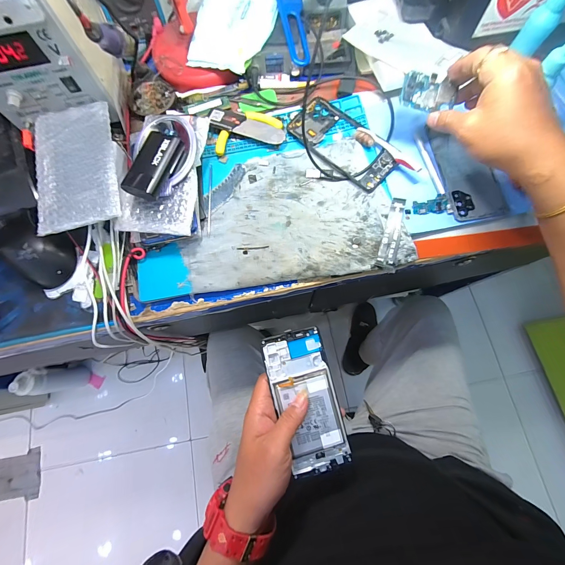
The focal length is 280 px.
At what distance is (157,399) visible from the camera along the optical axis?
42.67 inches

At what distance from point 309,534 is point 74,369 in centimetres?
125.3

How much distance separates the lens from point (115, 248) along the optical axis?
35.9 centimetres

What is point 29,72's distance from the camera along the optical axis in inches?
13.23

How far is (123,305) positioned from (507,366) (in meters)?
1.27

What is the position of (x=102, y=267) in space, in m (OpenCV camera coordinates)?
(-0.235, -0.019, 0.360)

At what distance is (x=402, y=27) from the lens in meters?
0.41

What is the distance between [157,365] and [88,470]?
48.0 cm

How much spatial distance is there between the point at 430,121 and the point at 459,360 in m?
0.43

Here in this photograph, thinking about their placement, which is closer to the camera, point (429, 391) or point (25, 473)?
point (429, 391)

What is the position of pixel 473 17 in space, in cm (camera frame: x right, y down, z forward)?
(25.4, -35.3, 36.6)

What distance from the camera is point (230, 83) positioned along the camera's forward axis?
16.61 inches

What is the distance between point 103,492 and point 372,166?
4.981 feet

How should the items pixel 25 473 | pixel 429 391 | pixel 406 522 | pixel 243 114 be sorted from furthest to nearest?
pixel 25 473 > pixel 429 391 > pixel 243 114 > pixel 406 522

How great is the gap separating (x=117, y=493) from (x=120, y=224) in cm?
134.7

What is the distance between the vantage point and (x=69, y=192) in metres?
0.34

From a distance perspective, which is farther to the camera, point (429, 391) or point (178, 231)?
point (429, 391)

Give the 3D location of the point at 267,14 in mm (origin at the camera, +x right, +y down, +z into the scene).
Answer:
(-22, -394, 405)

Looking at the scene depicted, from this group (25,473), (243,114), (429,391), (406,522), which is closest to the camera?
(406,522)

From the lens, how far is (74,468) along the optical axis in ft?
3.49

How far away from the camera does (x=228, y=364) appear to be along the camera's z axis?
55.9cm

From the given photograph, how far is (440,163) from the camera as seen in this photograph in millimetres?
378

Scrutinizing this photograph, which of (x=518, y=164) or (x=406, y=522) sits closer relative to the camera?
(x=518, y=164)
